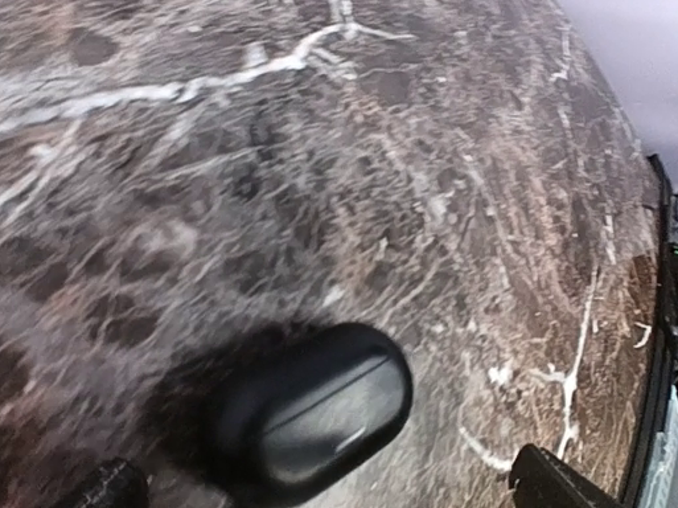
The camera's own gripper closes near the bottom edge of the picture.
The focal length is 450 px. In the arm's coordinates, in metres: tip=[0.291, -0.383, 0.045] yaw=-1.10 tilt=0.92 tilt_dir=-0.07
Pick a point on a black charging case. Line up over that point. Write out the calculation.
Black charging case: at (305, 413)
Where the gripper would land: (308, 479)
Error right in the picture: about -0.002 m
Error up in the picture: about 0.017 m
Picture right, in the arm's axes = (cos(yaw), sin(yaw)) = (cos(-1.10), sin(-1.10)) = (0.454, -0.891)
Picture up, in the arm's axes = (-sin(yaw), cos(yaw)) = (0.891, 0.454)
Move = error right * picture right + error up * picture up = -0.002 * (0.454, -0.891) + 0.017 * (0.891, 0.454) = (0.014, 0.010) m
Target = tip + move = (0.291, -0.383) + (0.014, 0.010) = (0.305, -0.373) m
Distance to move = sqrt(0.014^2 + 0.010^2) = 0.017 m
Lined up already (within 0.02 m)? 0.017 < 0.02, so yes
